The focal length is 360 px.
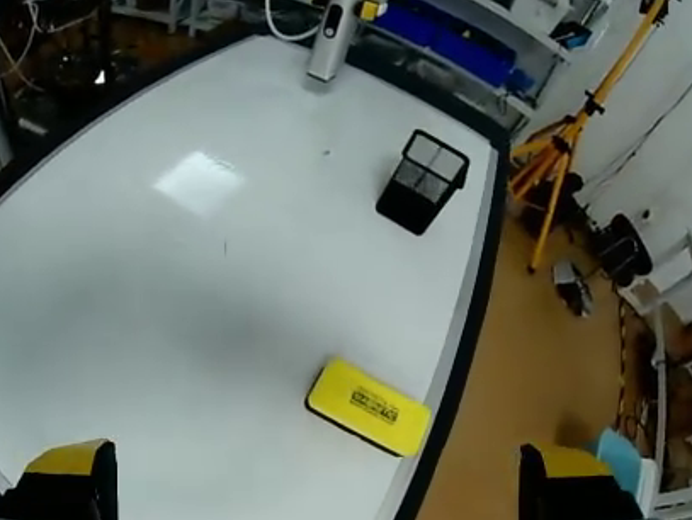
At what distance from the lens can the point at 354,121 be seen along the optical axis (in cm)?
56.9

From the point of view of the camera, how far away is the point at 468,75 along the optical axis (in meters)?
1.672

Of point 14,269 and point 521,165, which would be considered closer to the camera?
point 14,269

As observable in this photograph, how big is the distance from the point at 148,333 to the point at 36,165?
1.058 ft

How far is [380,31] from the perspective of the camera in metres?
1.719

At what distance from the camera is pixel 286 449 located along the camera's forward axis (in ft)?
0.888

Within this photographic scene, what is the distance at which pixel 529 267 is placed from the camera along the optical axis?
1775 millimetres

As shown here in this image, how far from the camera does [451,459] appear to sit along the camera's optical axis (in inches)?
42.65

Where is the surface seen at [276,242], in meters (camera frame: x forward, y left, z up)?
(0.387, 0.076, 0.020)

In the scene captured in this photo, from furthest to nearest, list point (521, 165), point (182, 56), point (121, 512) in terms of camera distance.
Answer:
point (521, 165) > point (182, 56) > point (121, 512)

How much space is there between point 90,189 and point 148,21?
3.042 meters

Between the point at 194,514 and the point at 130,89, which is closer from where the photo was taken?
the point at 194,514

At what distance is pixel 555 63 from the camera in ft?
5.791

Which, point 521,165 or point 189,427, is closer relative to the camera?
point 189,427

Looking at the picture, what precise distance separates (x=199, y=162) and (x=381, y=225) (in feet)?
0.808

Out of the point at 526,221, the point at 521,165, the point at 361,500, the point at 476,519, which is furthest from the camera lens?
the point at 521,165

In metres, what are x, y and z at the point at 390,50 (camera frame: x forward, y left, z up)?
(1.909, -0.288, 1.283)

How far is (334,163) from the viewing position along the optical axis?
49.0cm

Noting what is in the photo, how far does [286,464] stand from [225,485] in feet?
0.183

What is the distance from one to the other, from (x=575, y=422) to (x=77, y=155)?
6.450ft

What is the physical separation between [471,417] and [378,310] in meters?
1.072

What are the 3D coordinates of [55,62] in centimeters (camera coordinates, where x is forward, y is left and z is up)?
(163.5, 201.7, 151.4)

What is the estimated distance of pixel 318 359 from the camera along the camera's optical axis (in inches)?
12.88
